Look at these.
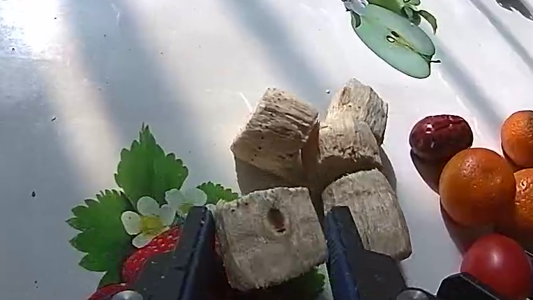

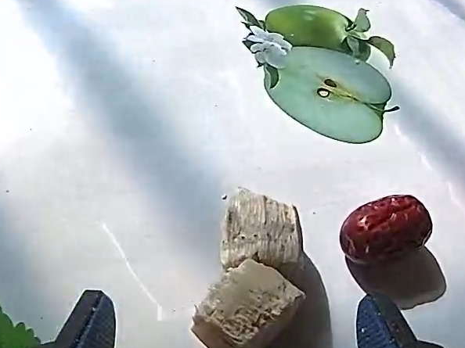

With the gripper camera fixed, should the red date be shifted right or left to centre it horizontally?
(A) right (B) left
B
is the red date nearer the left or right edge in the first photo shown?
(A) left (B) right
B
